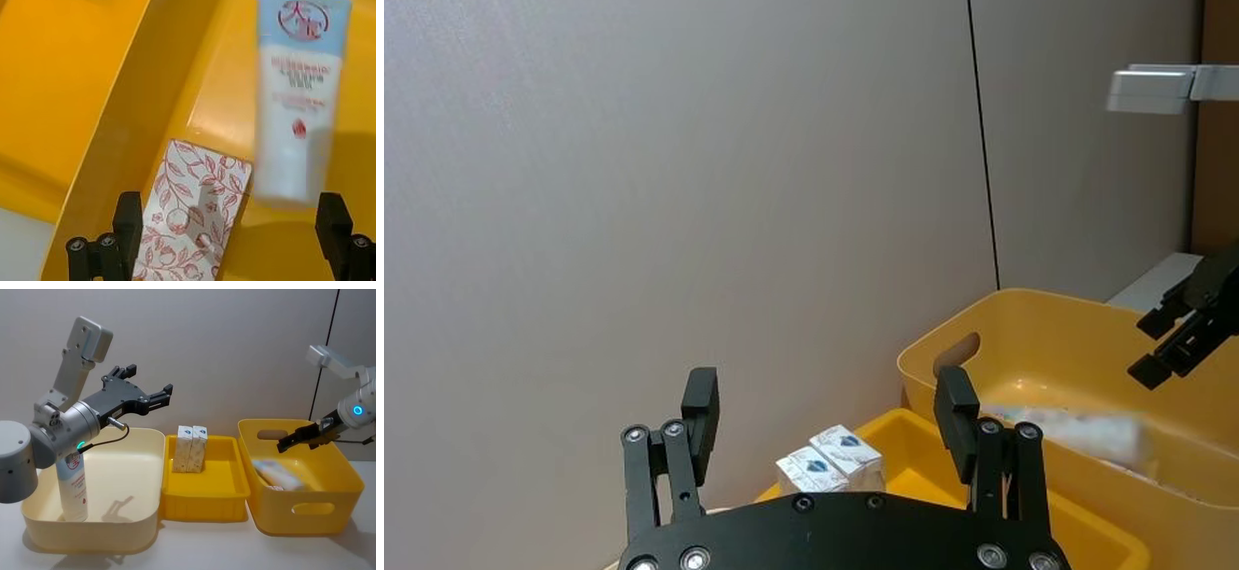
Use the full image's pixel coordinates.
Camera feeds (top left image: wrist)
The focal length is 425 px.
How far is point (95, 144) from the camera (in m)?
0.226
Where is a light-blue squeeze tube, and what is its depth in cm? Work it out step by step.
Position in the image: (298, 93)
Edge pixels: (257, 95), (337, 96)
Apparent size = √((337 - 257)² + (96 - 95)²) = 80 px
Actual size ≈ 5.1 cm
Depth = focal length · actual size / apparent size = 425 · 5.1 / 80 = 27.1 cm
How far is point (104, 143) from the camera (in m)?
0.235
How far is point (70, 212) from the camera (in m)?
0.222
